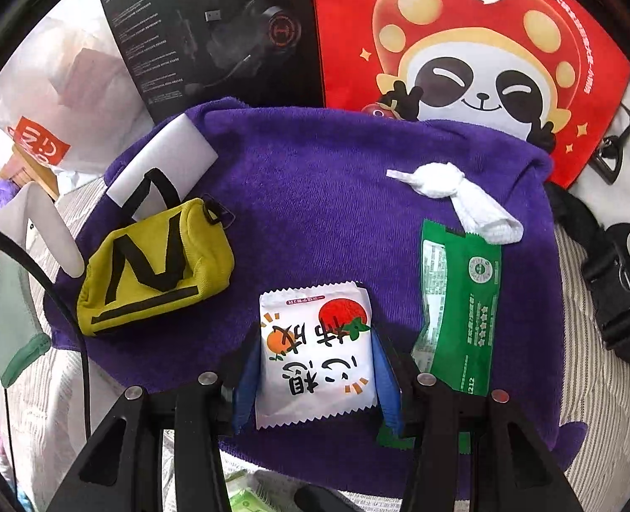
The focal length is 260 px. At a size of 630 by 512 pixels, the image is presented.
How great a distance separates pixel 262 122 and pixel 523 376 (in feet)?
0.799

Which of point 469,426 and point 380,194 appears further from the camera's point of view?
point 380,194

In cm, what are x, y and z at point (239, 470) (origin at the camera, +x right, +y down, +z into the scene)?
(-4.1, 11.3, 9.7)

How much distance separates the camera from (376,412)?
10.3cm

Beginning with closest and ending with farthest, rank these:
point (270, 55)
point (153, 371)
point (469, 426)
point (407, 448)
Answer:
1. point (469, 426)
2. point (407, 448)
3. point (153, 371)
4. point (270, 55)

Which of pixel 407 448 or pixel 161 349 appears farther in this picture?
pixel 161 349

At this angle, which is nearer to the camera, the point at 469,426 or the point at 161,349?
the point at 469,426

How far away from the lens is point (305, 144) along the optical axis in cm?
18.7

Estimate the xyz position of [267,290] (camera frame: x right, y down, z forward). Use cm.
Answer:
(-2.6, 1.9, 14.1)

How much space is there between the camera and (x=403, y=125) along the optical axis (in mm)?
155

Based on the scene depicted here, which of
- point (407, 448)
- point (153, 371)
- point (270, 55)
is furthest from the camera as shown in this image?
point (270, 55)

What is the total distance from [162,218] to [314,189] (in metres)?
0.105

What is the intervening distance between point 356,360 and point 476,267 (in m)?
0.088

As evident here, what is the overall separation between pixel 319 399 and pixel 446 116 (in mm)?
187

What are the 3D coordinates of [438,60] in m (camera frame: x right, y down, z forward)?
(0.077, -0.125, 0.115)

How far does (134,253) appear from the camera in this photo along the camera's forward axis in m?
0.124

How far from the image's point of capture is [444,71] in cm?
11.8

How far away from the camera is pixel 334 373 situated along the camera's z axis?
9.9 centimetres

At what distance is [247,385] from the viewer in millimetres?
81

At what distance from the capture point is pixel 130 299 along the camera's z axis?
0.113 m

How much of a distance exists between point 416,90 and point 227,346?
19.9 centimetres

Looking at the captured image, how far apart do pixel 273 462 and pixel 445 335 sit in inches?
4.02

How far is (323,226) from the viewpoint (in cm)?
15.8
